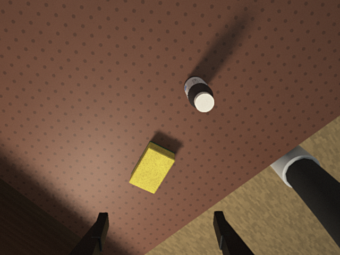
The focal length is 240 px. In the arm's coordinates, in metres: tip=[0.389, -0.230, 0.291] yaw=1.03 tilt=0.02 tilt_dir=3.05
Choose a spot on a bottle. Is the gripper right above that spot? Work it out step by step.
Bottle: at (199, 94)
Going straight down, the gripper lands at: (162, 92)
Error right in the image ≈ 0.057 m
Error up in the image ≈ 0.025 m
Image right, in the arm's axes = (cos(yaw), sin(yaw)) = (cos(1.03), sin(1.03)) = (0.515, 0.857)
Image up, in the arm's axes = (-sin(yaw), cos(yaw)) = (-0.857, 0.515)
Move = error right × image right + error up × image up = 0.057 × (0.515, 0.857) + 0.025 × (-0.857, 0.515) = (0.008, 0.062) m
Goal = tip + move = (0.389, -0.230) + (0.008, 0.062) = (0.397, -0.168) m
Length of the move = √(0.008² + 0.062²) = 0.063 m
Lined up (within 0.02 m)? 0.063 ≥ 0.02, so no
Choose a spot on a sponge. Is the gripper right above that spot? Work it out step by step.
Sponge: at (152, 167)
Going straight down, the gripper lands at: (162, 92)
Error right in the image ≈ -0.024 m
Error up in the image ≈ -0.159 m
Image right, in the arm's axes = (cos(yaw), sin(yaw)) = (cos(1.03), sin(1.03)) = (0.515, 0.857)
Image up, in the arm's axes = (-sin(yaw), cos(yaw)) = (-0.857, 0.515)
Move = error right × image right + error up × image up = -0.024 × (0.515, 0.857) + (-0.159) × (-0.857, 0.515) = (0.124, -0.102) m
Goal = tip + move = (0.389, -0.230) + (0.124, -0.102) = (0.513, -0.332) m
Length of the move = √(0.124² + (-0.102)²) = 0.161 m
Lined up (within 0.02 m)? 0.161 ≥ 0.02, so no
